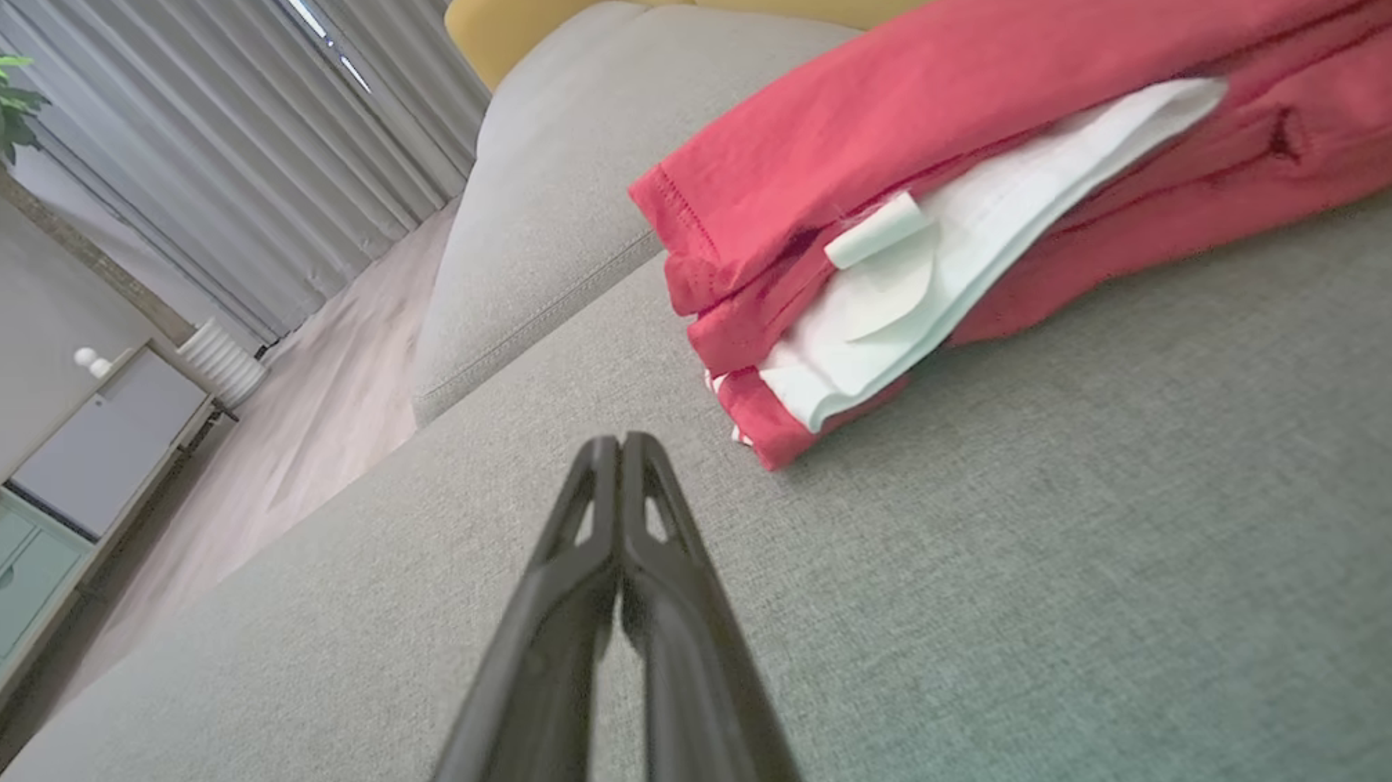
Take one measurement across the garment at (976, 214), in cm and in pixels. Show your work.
Actual size: about 11.2 cm
Opposite edges: (773, 390), (1105, 104)
Size in pixels = sqrt((1105 - 773)^2 + (390 - 104)^2) = 438 px
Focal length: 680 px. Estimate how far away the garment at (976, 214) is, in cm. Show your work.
Distance = focal length * actual size / size in pixels = 680 * 11.2 / 438 = 17.4 cm
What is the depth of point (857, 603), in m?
0.165
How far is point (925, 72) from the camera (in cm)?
20.4
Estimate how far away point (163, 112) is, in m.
3.328
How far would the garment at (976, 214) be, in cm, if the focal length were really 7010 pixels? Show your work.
Distance = focal length * actual size / size in pixels = 7010 * 11.2 / 438 = 179.3 cm
